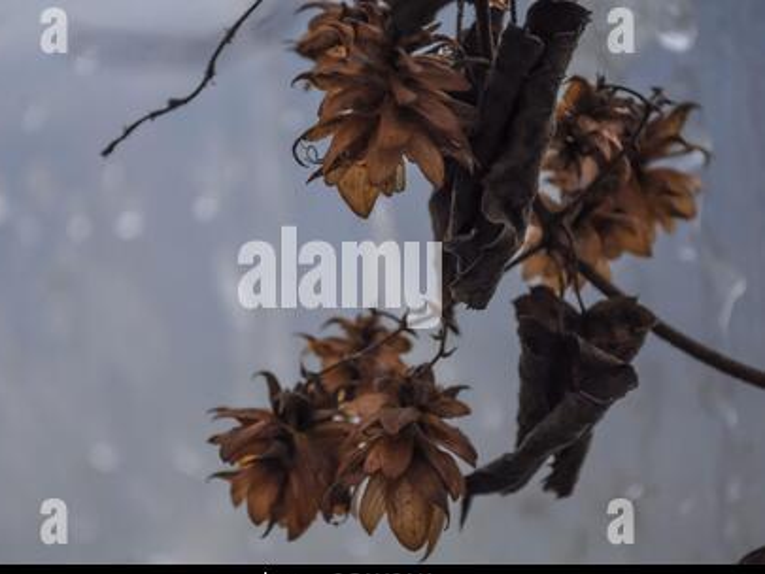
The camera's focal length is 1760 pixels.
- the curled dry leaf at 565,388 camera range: 35.2cm
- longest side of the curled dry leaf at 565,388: 5.1cm
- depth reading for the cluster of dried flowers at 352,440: 34.3cm
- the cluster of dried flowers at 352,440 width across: 5.0cm
